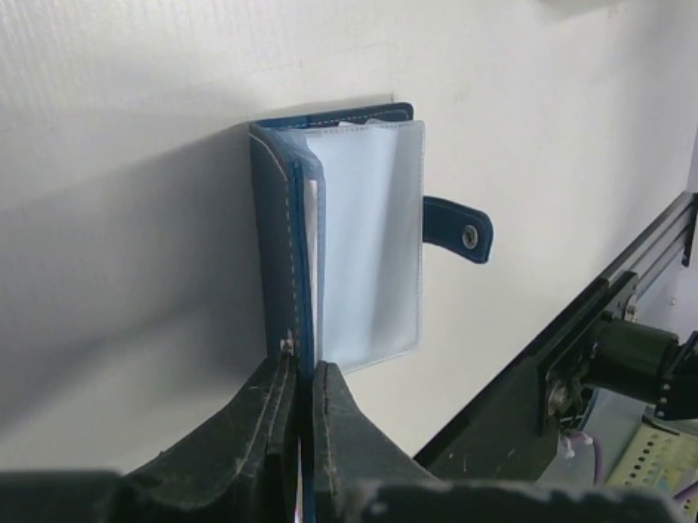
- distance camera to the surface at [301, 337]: 139 mm.
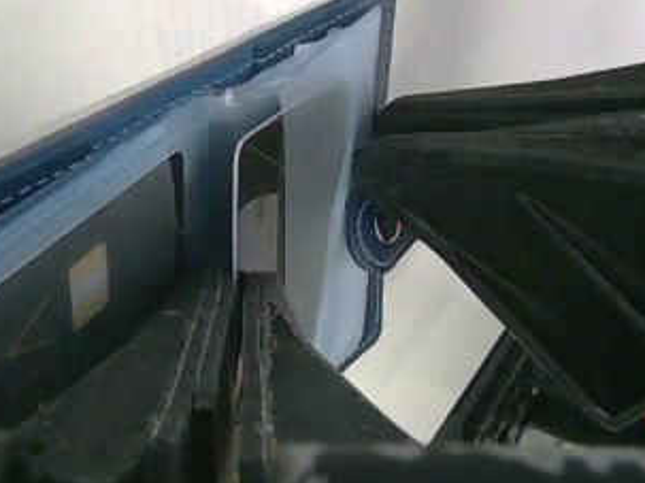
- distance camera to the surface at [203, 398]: 91 mm.
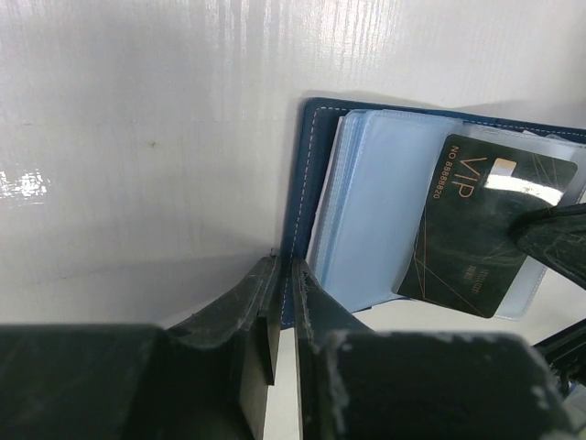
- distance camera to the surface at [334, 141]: 138 mm.
